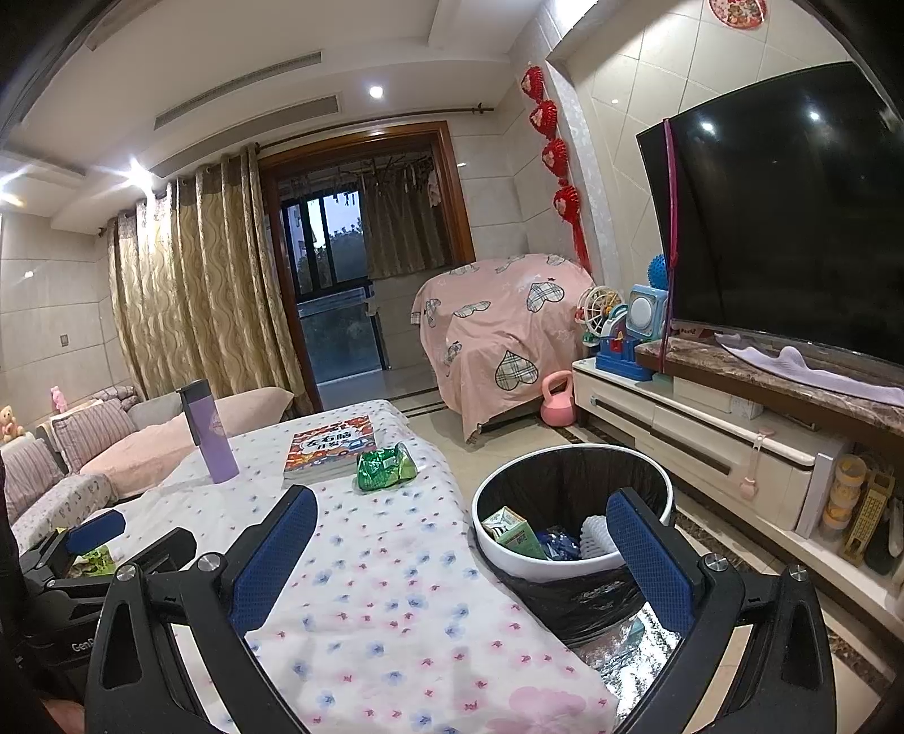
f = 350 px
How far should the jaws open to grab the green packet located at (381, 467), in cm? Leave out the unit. 7.9
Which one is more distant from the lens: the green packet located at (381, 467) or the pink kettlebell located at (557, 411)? pink kettlebell
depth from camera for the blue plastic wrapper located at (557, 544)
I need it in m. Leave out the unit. 0.372
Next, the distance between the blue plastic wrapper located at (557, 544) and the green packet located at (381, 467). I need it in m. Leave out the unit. 0.253
